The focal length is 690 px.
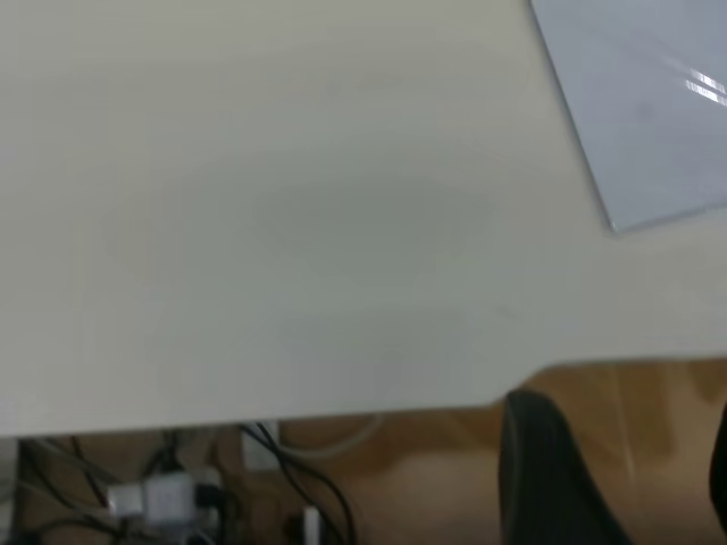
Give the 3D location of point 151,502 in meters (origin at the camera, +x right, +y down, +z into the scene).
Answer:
(-0.333, 0.337, 1.065)

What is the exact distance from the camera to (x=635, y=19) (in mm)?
522

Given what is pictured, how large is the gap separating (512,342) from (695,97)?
0.742ft

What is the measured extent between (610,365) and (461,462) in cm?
70.2

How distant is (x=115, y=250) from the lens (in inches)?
19.13

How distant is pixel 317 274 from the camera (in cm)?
47.9

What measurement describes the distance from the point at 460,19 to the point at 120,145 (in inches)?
10.54

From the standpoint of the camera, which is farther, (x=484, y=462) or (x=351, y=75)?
(x=484, y=462)

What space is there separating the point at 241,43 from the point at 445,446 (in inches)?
31.01

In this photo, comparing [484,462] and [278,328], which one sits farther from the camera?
[484,462]

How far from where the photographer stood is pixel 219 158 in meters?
0.502

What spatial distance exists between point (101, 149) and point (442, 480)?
0.804m

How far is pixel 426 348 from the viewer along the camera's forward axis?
0.465 metres

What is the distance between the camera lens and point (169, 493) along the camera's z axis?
1069mm

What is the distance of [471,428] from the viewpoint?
1143 millimetres

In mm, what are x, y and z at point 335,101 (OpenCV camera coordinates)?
(-26, -132, 512)

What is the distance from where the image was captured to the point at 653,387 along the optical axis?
1.231 meters

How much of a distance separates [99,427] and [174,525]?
0.685 m

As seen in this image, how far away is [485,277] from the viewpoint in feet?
1.564

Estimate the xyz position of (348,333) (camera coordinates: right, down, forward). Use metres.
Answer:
(-0.016, 0.035, 0.468)
